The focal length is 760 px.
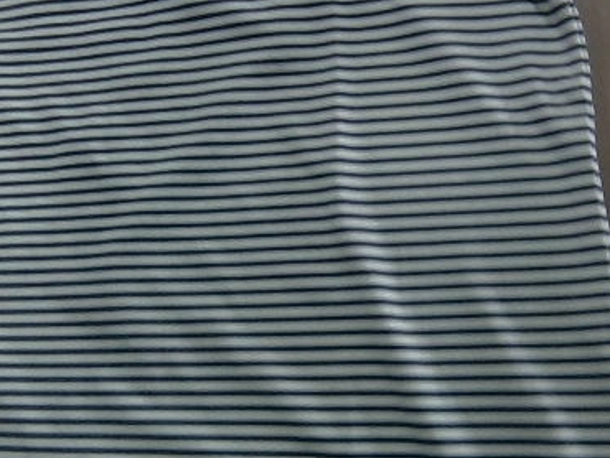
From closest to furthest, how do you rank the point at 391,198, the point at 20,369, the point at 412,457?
the point at 412,457, the point at 391,198, the point at 20,369

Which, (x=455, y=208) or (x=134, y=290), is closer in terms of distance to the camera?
(x=455, y=208)

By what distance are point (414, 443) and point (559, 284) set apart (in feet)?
0.287

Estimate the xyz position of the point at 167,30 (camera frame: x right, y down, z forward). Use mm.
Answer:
(-66, -95, 370)

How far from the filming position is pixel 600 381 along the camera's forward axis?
11.61 inches

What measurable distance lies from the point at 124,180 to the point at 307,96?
0.306ft

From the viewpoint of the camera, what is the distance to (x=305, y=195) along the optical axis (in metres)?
0.334

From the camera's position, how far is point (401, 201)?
325mm

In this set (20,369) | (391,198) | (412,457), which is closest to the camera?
(412,457)

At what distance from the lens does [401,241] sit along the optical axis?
320 millimetres

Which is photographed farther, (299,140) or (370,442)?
(299,140)

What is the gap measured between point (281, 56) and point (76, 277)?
137mm

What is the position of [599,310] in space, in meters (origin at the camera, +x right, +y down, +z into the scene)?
(0.118, 0.033, 0.300)

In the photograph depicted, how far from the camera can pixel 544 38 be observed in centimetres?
32.7

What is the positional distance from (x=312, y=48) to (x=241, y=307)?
4.77 inches

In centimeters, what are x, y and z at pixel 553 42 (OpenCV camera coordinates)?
(10.7, -8.1, 32.6)

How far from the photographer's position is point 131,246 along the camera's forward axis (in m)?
0.349

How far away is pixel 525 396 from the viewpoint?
30.0cm

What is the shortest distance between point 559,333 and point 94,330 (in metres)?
0.201

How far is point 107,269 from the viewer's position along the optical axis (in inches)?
13.78

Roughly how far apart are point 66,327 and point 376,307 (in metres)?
0.142

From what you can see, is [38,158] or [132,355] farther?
[38,158]

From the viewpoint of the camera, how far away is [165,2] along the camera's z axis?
37.3 centimetres
